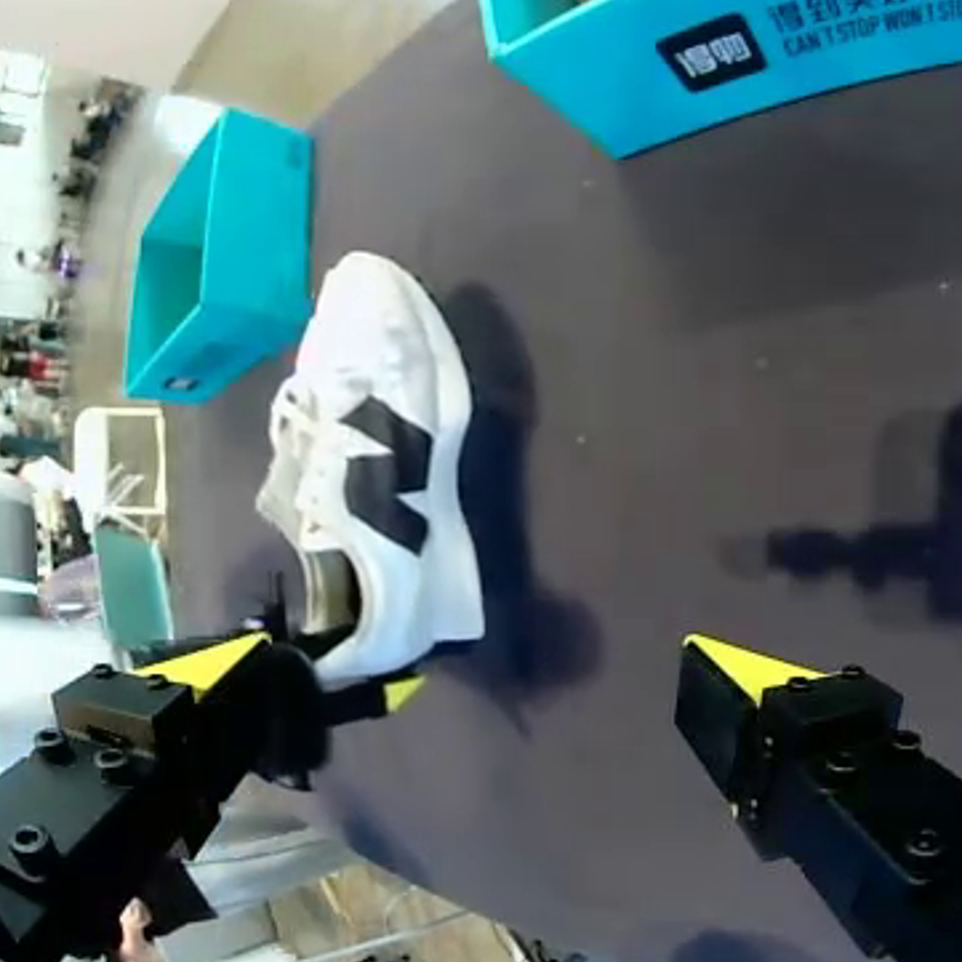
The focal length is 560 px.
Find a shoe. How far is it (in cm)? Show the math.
Position in the image: (374, 406)
Edge pixels: (271, 473), (457, 462)
Apparent size = sqrt((457 - 271)**2 + (473 - 462)**2) = 186 px
Actual size ~ 12.3 cm
Distance = focal length * actual size / apparent size = 560 * 12.3 / 186 = 37.0 cm
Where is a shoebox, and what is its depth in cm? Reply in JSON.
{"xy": [219, 299], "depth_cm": 54.2}
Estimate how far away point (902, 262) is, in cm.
24.0
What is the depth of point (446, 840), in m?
0.45
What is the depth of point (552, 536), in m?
0.39
